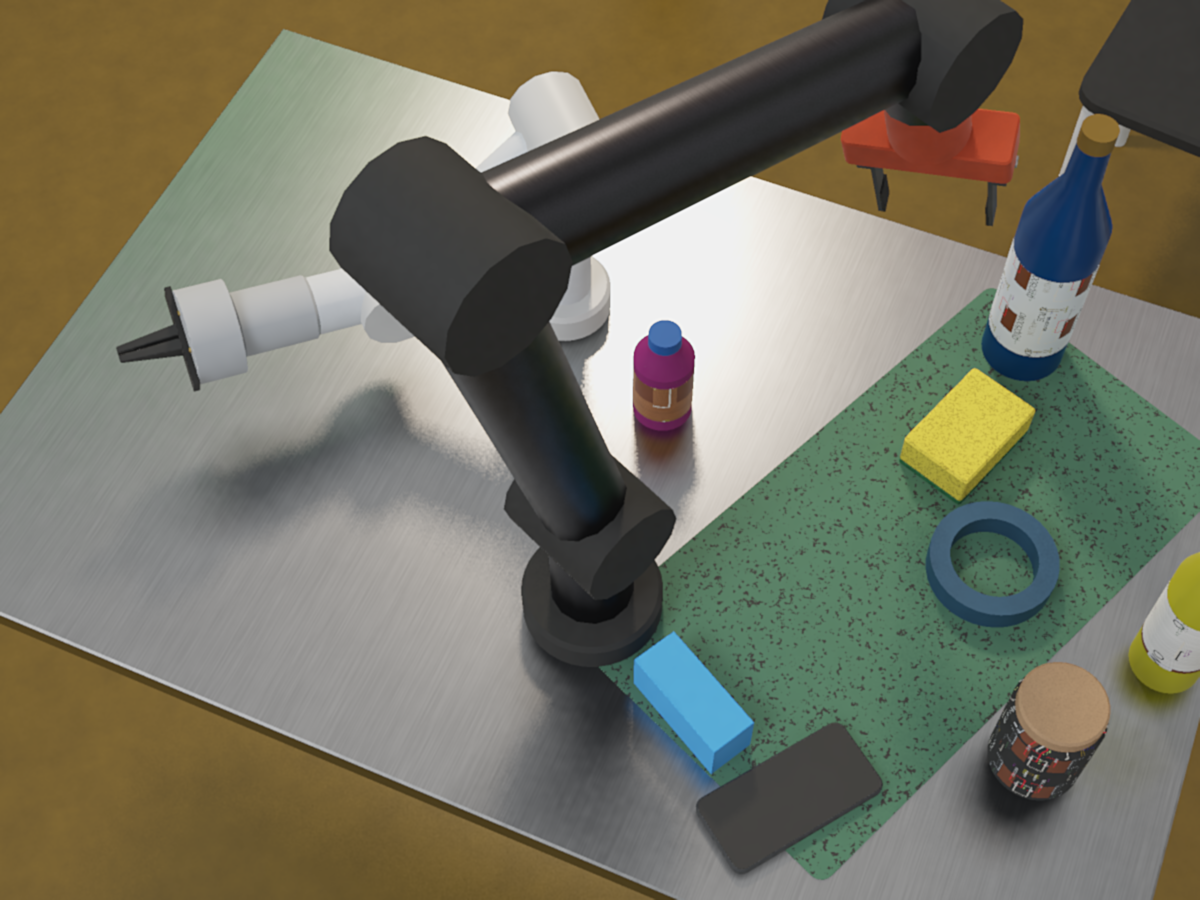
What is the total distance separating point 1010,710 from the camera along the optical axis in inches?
50.16

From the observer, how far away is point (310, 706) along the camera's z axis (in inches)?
54.50

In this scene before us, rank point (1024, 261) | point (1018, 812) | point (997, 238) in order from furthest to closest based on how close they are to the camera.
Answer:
point (997, 238), point (1024, 261), point (1018, 812)

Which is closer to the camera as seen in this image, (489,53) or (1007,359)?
(1007,359)

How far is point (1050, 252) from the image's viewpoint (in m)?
1.393

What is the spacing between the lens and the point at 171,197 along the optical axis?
5.498 ft

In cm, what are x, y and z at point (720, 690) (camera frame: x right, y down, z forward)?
(9.7, 19.4, 133.6)

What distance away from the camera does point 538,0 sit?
3.084 meters

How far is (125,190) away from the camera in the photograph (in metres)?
2.850

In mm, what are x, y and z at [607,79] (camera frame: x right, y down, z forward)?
(13, -665, 2977)

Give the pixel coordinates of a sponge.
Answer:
(966, 436)

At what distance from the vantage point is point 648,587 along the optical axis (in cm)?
139.9

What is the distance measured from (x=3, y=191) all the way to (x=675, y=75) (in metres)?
1.190

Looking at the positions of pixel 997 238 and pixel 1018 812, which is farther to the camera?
pixel 997 238

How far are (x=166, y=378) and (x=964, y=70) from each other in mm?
825

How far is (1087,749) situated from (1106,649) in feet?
0.565

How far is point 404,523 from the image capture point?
4.840ft

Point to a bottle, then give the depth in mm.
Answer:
[663,377], 1455 mm

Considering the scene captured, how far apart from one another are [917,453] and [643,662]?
1.056 ft
